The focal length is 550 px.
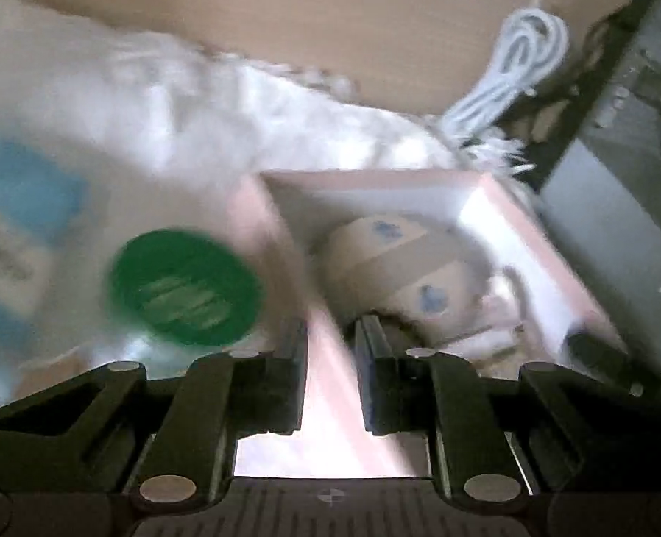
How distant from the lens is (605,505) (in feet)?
0.189

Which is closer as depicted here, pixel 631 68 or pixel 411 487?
pixel 411 487

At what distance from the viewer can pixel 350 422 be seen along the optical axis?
0.234 m

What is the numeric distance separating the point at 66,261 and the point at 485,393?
0.244 metres

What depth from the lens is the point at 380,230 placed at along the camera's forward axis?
0.358 m

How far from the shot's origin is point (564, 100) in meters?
0.469

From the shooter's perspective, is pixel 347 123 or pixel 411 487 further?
pixel 347 123

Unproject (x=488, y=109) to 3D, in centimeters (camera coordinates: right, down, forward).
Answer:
(13.1, -12.8, 42.9)

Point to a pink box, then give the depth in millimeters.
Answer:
(505, 218), 394 millimeters

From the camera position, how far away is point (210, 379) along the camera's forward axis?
91mm

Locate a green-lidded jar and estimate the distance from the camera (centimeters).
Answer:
[185, 288], 21.4 centimeters

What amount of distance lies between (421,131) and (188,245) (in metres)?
0.238

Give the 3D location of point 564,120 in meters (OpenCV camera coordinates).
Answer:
(0.193, -0.117, 0.413)

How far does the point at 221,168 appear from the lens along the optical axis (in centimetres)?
35.1

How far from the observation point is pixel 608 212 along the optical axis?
38.5cm

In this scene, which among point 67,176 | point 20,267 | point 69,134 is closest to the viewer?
point 20,267

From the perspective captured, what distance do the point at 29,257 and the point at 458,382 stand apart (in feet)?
0.711

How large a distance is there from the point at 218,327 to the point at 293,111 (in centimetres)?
21.2

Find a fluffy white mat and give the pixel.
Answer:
(152,93)

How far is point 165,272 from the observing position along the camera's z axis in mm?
214

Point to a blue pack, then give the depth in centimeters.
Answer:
(12,211), 23.0 centimeters
